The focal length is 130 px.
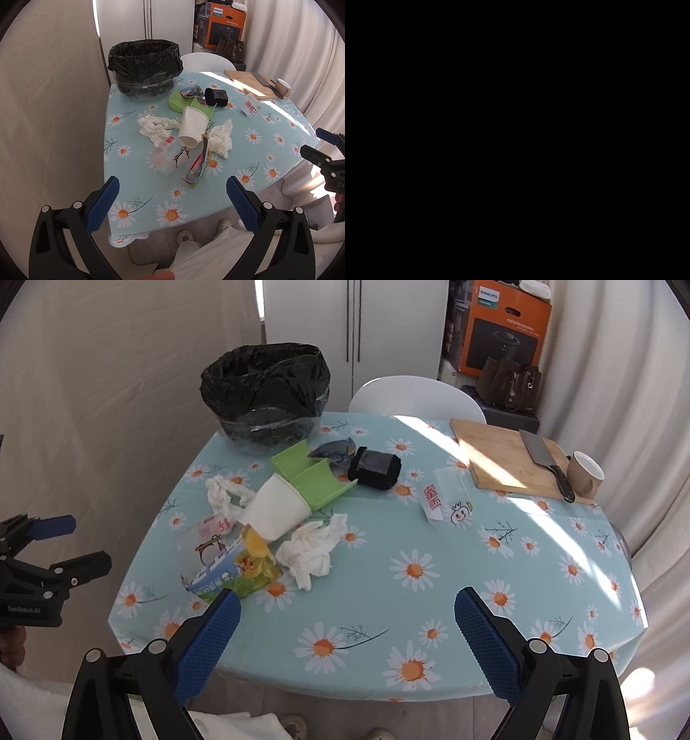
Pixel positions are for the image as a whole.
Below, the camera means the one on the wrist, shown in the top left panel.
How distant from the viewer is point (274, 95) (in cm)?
52.4

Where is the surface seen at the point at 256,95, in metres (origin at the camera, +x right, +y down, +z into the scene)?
(0.390, -0.207, 0.498)

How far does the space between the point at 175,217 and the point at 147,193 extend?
3.14 inches

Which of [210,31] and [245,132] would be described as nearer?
[245,132]

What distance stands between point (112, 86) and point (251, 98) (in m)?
0.585

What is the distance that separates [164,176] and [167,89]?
0.961ft

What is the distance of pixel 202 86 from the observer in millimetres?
528

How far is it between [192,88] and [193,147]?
251 millimetres

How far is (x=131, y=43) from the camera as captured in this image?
1.355ft

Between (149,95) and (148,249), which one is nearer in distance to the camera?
(149,95)

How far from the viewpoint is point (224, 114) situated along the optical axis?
42.8cm

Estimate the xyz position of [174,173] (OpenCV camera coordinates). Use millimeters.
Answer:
(6, 79, 305)

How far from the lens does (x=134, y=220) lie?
23.7 cm

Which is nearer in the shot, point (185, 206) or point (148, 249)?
point (185, 206)

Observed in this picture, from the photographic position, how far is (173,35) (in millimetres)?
1107

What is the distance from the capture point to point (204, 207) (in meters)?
0.257

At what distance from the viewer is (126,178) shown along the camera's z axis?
0.292 meters
